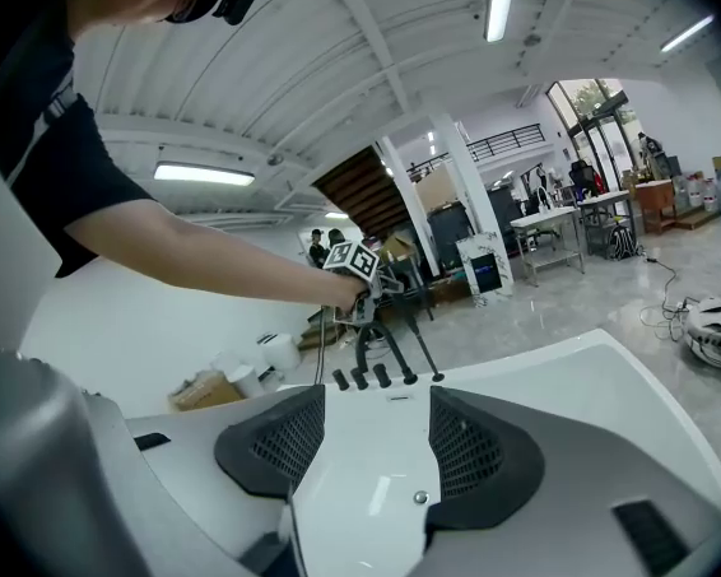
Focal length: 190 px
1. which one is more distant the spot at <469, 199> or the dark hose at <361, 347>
The spot at <469, 199>.
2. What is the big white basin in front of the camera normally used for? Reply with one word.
Bathing
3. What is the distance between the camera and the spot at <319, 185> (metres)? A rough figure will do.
Approximately 3.5 metres.
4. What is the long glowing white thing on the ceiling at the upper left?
It is a ceiling light.
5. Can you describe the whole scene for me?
This is a wide, fisheye view of a bright indoor space with white walls, a ribbed white ceiling and a shiny grey floor. A person's bare arm reaches in from the left, holding a device with black and white square markers on it. Work tables, a staircase, a railed upper level and a few people can be seen in the background.
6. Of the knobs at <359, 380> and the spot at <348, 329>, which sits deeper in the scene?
The spot at <348, 329>.
